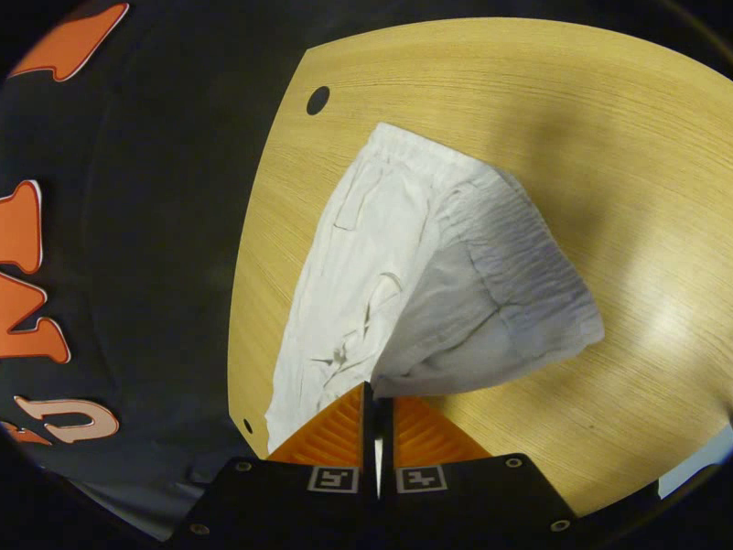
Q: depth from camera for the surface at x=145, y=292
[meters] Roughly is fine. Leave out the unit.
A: 0.44
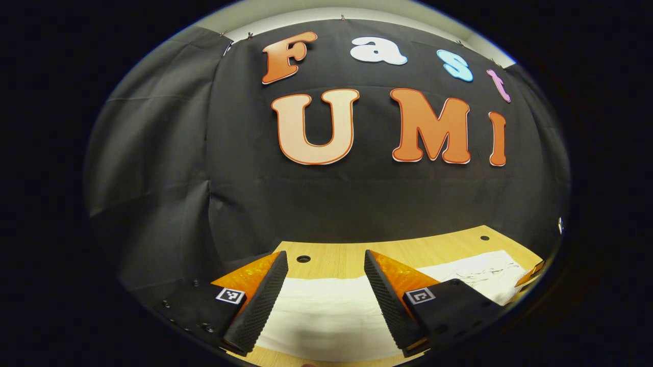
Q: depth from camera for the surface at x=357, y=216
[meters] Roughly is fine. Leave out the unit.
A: 0.62
